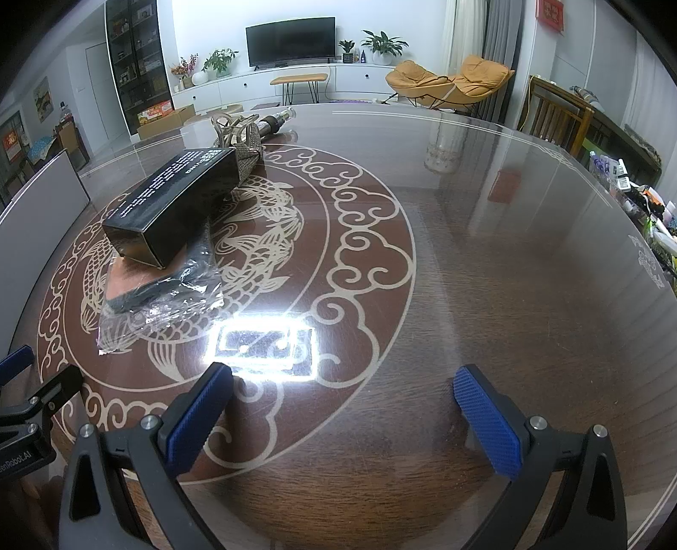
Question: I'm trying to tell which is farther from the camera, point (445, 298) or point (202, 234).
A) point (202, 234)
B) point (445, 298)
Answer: A

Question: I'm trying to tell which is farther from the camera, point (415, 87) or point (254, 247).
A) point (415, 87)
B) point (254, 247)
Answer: A

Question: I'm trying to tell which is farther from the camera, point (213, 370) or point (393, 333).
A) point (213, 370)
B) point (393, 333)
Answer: B

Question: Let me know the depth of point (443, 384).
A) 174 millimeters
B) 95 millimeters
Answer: B

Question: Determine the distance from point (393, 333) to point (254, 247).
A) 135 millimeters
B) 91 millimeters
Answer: B

